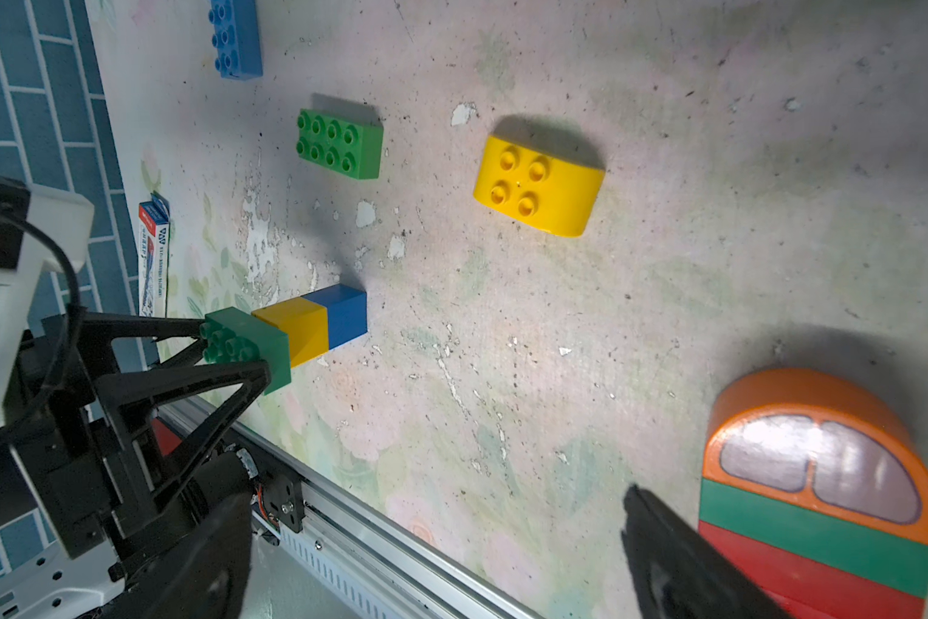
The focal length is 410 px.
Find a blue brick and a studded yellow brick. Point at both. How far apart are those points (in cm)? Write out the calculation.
Blue brick: pixel (343, 300), depth ≈ 29.9 cm
Studded yellow brick: pixel (538, 188), depth ≈ 19.5 cm
Difference in the image plane ≈ 12.6 cm
Depth difference = 29.9 − 19.5 = 10.4 cm
Total distance = √(difference in the image plane² + depth difference²) = √(12.6² + 10.4²) = 16.3 cm
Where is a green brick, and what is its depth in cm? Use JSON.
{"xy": [339, 145], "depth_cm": 27.2}
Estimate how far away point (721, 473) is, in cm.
15.9
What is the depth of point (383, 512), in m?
0.362
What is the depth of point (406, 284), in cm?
28.8
